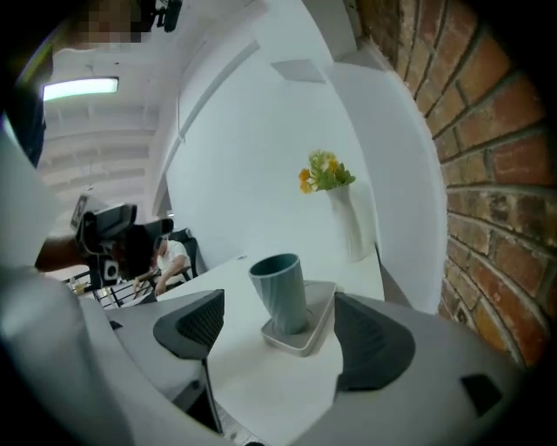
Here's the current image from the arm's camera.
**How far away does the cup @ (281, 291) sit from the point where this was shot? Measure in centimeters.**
Looking through the camera, the cup @ (281, 291) is about 15.5 cm away.

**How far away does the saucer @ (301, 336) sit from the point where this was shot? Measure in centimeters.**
Looking through the camera, the saucer @ (301, 336) is about 17.0 cm away.

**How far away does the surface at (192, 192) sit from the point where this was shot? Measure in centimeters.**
Looking through the camera, the surface at (192, 192) is about 112.1 cm away.

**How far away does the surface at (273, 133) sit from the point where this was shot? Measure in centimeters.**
Looking through the camera, the surface at (273, 133) is about 54.9 cm away.

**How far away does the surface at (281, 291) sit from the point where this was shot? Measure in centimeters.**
Looking through the camera, the surface at (281, 291) is about 15.5 cm away.

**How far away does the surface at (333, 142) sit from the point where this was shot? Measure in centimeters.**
Looking through the camera, the surface at (333, 142) is about 41.3 cm away.

